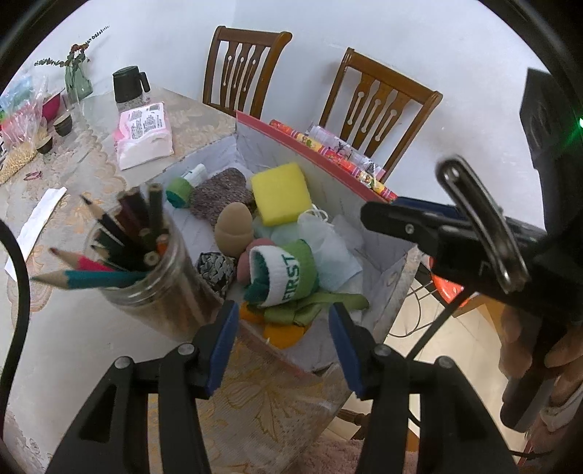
Question: In image coordinates where y increases downward, which object has the bigger y value: the black mug or the tan egg-shaped plush?
[a] the tan egg-shaped plush
[b] the black mug
Answer: a

Question: If I want a cropped picture showing the black mug without the tan egg-shaped plush, should I cut from the left or right side?
[a] left
[b] right
Answer: b

Question: If you stood facing the lens, would the black mug be on your right compared to the tan egg-shaped plush?
[a] no
[b] yes
Answer: b

Question: If an outpainting tool extended the scene outward past the yellow sponge, away from the pink tissue pack, which border would grow, right or left?
[a] left
[b] right
Answer: b

Question: If depth is the z coordinate along the optical axis, pointing away from the lens, is the depth of the black mug lower than that of the tan egg-shaped plush?
[a] yes
[b] no
Answer: b

Question: If the photo were flipped horizontally, which side would the pink tissue pack be on, right or left?
[a] left
[b] right
Answer: b

